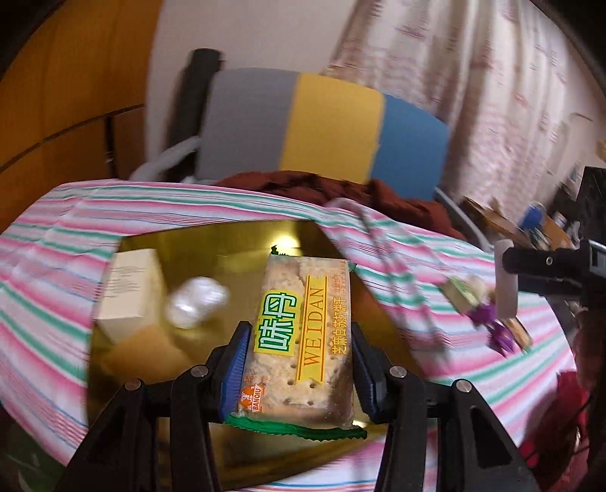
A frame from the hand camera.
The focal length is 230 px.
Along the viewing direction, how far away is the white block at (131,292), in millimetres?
179
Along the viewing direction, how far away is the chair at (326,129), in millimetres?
833
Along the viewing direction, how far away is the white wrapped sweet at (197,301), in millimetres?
215
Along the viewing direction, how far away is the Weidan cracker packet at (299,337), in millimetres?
103
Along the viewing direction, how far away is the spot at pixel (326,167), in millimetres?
912
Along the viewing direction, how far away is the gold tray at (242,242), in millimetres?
316
